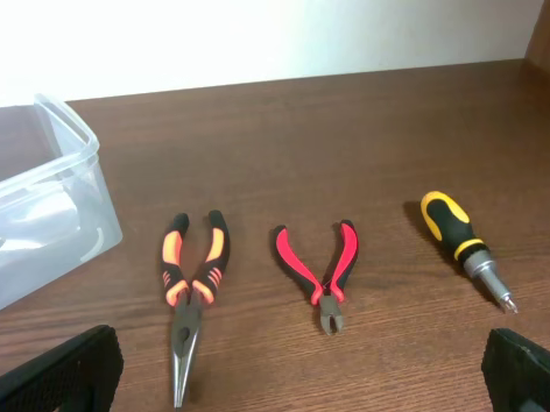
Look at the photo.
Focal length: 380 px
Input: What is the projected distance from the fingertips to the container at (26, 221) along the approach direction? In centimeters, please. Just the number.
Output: 15.2
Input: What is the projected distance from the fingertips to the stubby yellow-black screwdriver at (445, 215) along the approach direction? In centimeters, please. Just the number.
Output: 21.2
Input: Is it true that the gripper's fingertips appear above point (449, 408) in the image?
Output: yes
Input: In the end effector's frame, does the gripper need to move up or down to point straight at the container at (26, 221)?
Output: down
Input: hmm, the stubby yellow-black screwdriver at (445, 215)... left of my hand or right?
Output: right
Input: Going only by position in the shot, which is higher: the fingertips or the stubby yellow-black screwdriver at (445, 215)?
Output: the stubby yellow-black screwdriver at (445, 215)
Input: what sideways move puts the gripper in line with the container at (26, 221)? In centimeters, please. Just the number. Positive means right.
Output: -18.5
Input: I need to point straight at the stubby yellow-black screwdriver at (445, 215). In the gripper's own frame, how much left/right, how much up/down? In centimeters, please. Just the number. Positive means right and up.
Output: 11.9, -6.5
